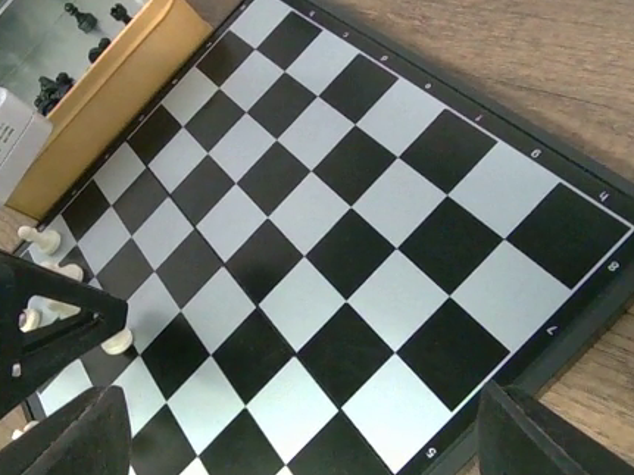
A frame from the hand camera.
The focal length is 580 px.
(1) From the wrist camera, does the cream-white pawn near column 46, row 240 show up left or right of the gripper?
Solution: left
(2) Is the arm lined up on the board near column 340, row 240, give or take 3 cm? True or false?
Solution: false
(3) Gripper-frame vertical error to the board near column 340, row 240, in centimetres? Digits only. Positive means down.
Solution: 5.1
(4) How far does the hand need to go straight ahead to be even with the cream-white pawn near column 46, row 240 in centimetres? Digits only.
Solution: 23.7
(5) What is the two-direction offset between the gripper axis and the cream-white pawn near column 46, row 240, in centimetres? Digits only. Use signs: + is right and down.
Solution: (-15.6, 9.1)
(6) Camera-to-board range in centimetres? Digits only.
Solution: 26.3
